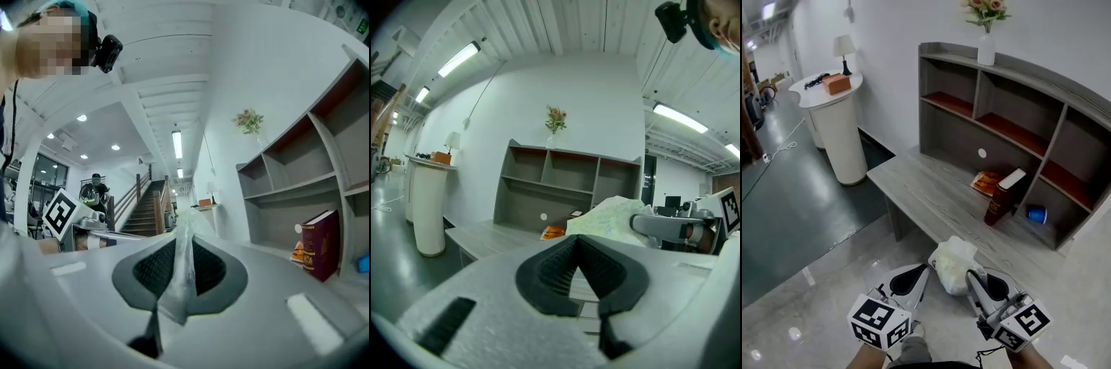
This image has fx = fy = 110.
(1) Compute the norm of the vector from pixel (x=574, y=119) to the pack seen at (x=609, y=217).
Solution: About 82.8 centimeters.
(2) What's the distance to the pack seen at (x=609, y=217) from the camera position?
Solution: About 14.0 centimeters.
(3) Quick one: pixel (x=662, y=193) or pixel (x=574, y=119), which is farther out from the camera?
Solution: Pixel (x=662, y=193).
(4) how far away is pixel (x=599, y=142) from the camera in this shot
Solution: About 69.3 centimeters.
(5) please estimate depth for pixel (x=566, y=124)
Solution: About 77.0 centimeters.
